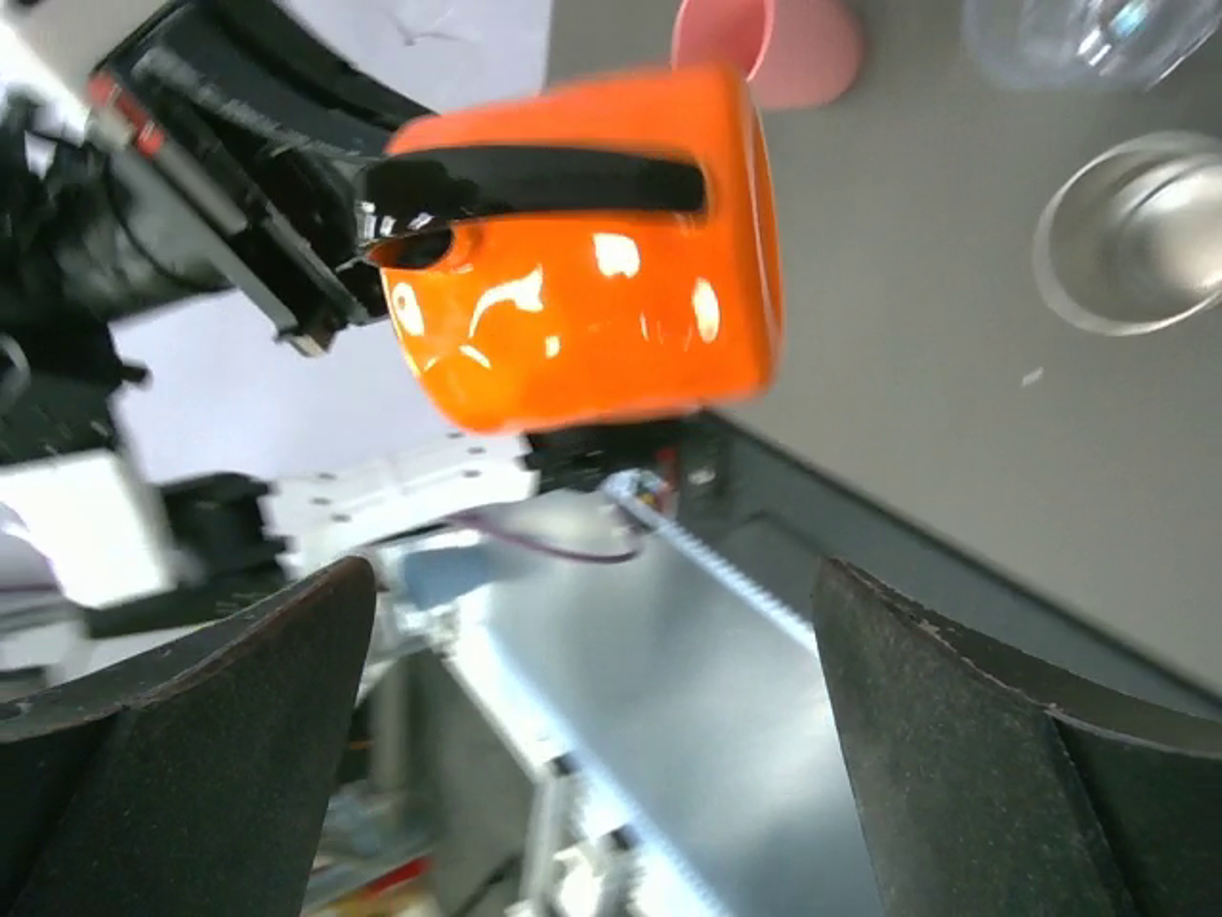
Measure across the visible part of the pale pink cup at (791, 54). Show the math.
Real span ≈ 12.1 cm
Opposite edges: (673, 54), (863, 54)
Span in the image = 863 - 673 = 190 px
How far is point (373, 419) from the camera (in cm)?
88.0
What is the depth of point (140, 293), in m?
0.265
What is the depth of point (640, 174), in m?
0.148
